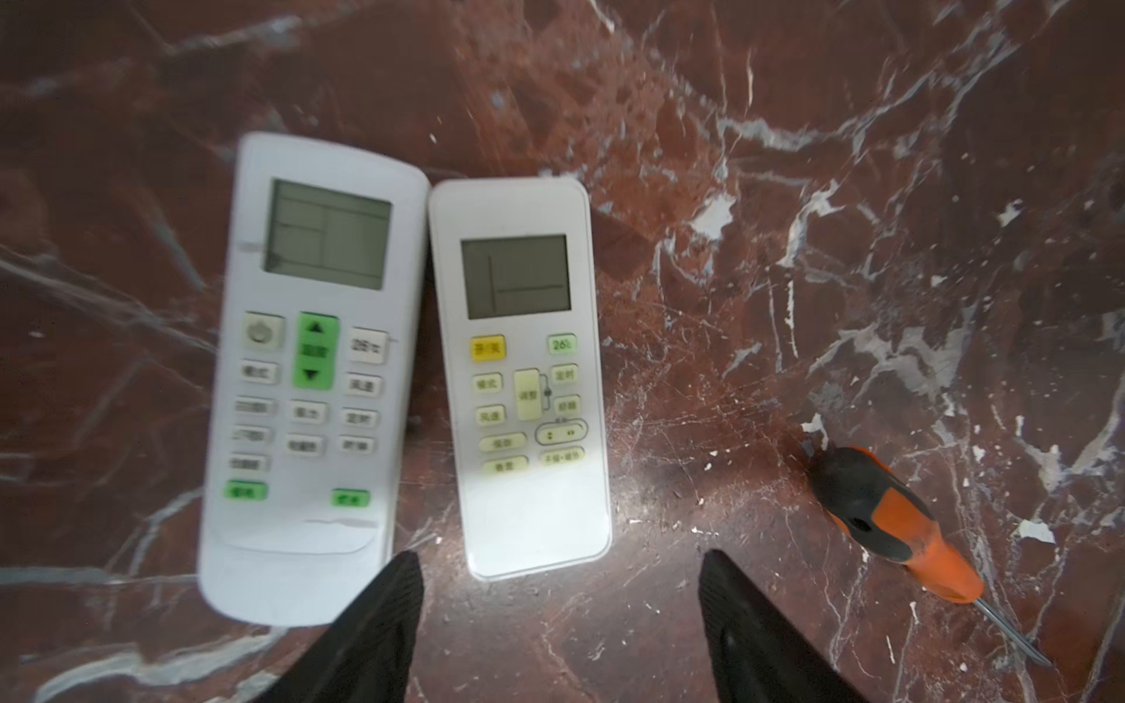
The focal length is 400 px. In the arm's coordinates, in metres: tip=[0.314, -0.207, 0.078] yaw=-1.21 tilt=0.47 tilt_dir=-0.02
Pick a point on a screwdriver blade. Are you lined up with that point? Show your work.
Screwdriver blade: pixel (990, 611)
Spot straight below the gripper: (530, 495)
Offset right in the picture ~ 0.244 m
Offset up in the picture ~ -0.080 m
Picture right, in the arm's axes = (cos(yaw), sin(yaw)) = (cos(-1.21), sin(-1.21)) = (0.353, -0.936)
Picture up, in the arm's axes = (-sin(yaw), cos(yaw)) = (0.936, 0.353)
Move = offset right * picture right + offset up * picture up = 0.244 * (0.353, -0.936) + (-0.080) * (0.936, 0.353) = (0.011, -0.257) m
Goal = tip + move = (0.314, -0.207) + (0.011, -0.257) = (0.325, -0.464) m
Length of the move = sqrt(0.011**2 + (-0.257)**2) = 0.257 m
Lined up (within 0.02 m)? 0.257 >= 0.02, so no
